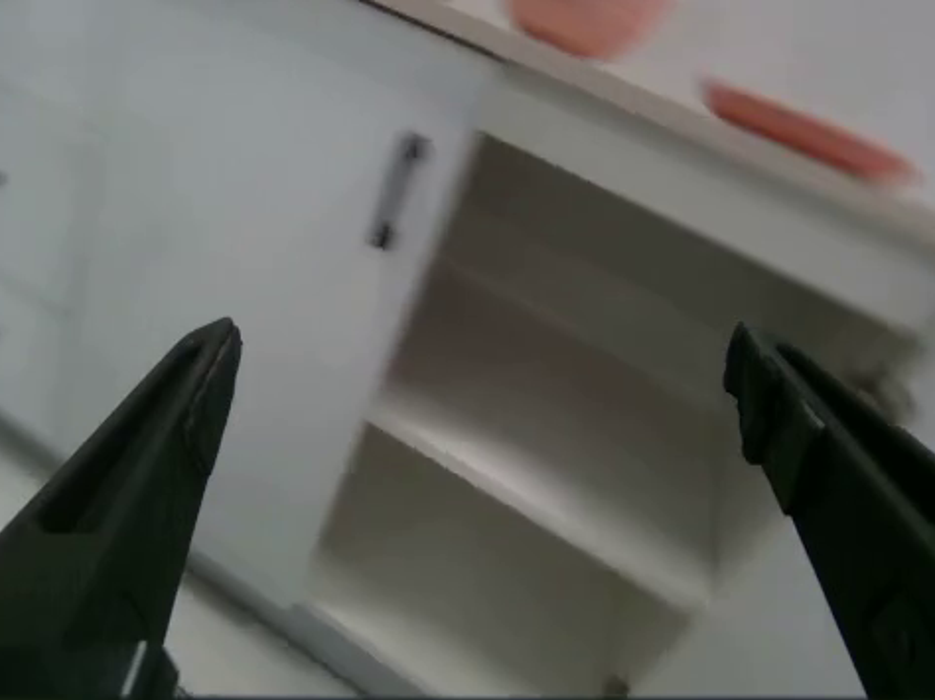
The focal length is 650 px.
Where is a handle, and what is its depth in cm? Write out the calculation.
Position in the image: (413, 146)
Endpoints: (375, 244), (419, 134)
Apparent size = sqrt((419 - 375)**2 + (244 - 134)**2) = 118 px
Real size ~ 10.0 cm
Depth = focal length * real size / apparent size = 650 * 10.0 / 118 = 55.1 cm
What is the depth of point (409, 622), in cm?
76.9
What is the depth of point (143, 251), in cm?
70.6
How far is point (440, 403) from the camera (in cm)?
68.1
